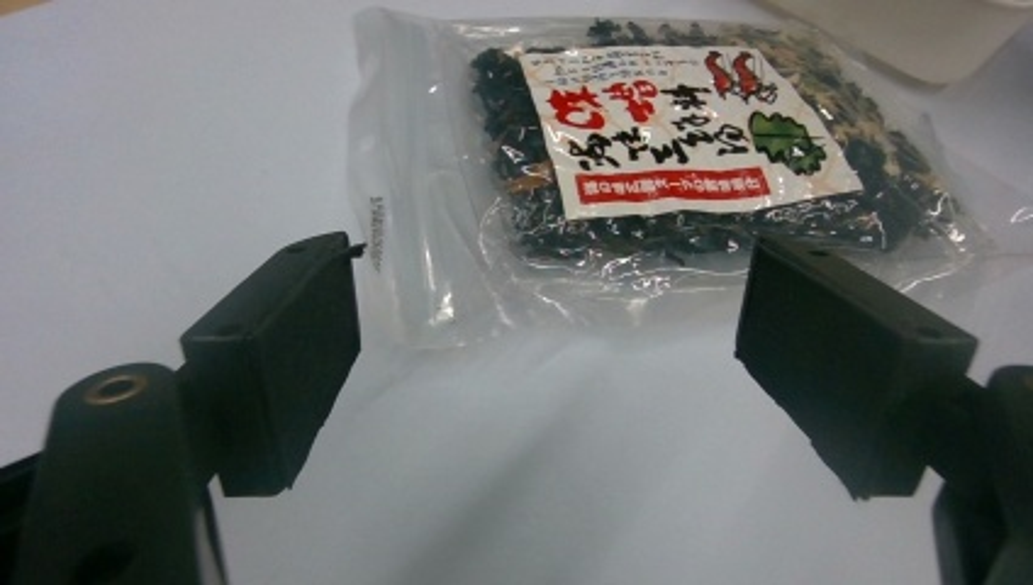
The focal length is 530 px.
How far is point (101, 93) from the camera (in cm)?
22.7
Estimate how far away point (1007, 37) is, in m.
0.263
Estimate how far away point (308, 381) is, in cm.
8.4
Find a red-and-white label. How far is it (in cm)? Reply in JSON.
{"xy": [683, 130], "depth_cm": 21.6}
